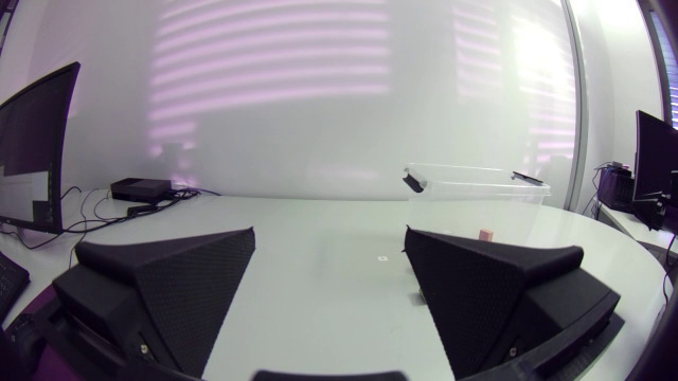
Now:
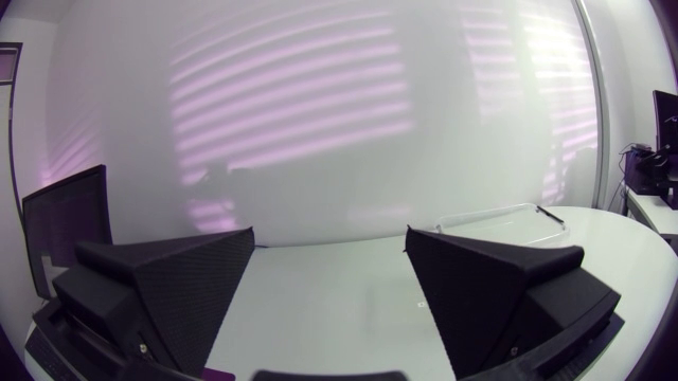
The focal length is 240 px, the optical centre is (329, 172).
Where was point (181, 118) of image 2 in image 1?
[162, 53]
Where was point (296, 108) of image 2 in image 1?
[275, 54]
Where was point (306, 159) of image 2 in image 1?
[276, 105]
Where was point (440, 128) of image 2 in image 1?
[415, 98]
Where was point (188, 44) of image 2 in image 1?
out of view
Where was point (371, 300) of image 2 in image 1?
[324, 248]
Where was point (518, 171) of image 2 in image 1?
[490, 159]
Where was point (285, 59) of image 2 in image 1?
[275, 9]
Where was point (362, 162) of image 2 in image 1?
[332, 117]
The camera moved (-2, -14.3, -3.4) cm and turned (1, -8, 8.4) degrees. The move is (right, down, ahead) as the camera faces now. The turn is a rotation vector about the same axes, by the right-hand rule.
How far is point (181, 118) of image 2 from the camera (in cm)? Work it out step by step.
Match in image 1: (162, 53)
Lens distortion: too large to triangulate
Depth by eye ≈ 81.5 cm
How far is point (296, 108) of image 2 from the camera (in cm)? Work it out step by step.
Match in image 1: (275, 54)
Lens distortion: too large to triangulate
Depth by eye ≈ 78.5 cm
